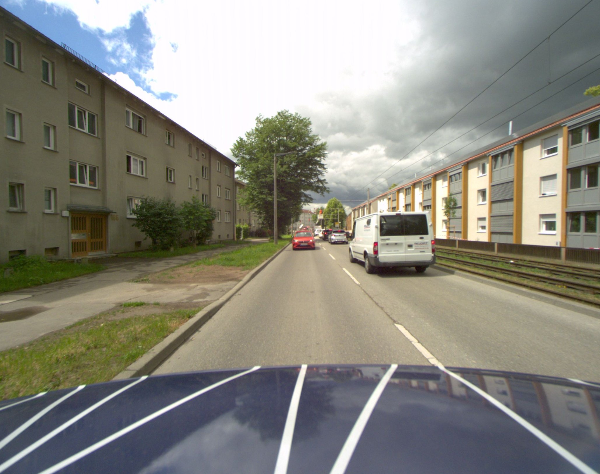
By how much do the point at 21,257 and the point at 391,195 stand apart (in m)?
49.5

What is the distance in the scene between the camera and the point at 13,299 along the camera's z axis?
675cm

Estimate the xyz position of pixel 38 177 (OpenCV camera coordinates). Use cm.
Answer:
(-1036, -237, 1070)

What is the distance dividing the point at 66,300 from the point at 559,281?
14.1 metres

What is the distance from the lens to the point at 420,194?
38243 millimetres

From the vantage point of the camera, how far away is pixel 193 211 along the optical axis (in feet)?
58.4

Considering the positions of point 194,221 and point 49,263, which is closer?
point 49,263

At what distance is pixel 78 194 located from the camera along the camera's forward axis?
12623 millimetres

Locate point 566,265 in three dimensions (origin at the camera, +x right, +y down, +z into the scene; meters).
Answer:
(11.31, 1.19, 11.12)

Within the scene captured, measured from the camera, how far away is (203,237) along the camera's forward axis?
22061mm

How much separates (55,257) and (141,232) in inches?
192

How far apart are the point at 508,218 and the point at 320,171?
761 inches

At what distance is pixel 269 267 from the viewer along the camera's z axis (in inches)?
467

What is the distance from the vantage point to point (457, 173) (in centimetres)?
2782

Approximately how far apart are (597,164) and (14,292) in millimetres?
25485

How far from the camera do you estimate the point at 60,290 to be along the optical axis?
7.50 meters

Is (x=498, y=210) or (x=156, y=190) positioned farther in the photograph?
(x=498, y=210)

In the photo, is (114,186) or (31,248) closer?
(31,248)

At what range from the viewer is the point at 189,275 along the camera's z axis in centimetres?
959

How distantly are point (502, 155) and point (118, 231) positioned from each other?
28376 millimetres

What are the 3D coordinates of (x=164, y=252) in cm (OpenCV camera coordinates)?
(-838, 93, 1660)

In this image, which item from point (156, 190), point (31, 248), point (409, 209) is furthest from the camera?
point (409, 209)

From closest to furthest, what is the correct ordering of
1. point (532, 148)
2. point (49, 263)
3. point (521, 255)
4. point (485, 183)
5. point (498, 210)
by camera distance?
point (49, 263), point (521, 255), point (532, 148), point (498, 210), point (485, 183)
